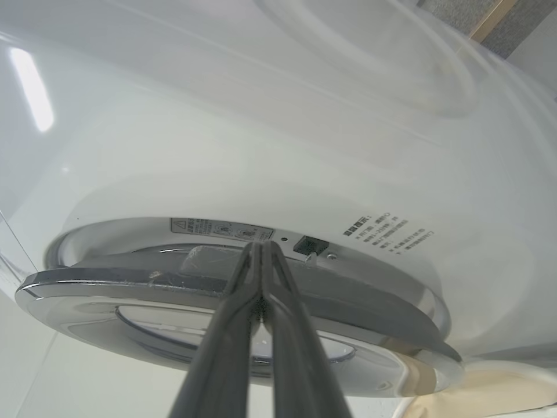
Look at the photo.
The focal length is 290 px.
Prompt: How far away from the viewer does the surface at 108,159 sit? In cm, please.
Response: 16.0 cm

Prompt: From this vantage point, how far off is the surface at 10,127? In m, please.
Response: 0.149 m

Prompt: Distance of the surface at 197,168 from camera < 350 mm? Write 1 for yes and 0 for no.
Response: 1

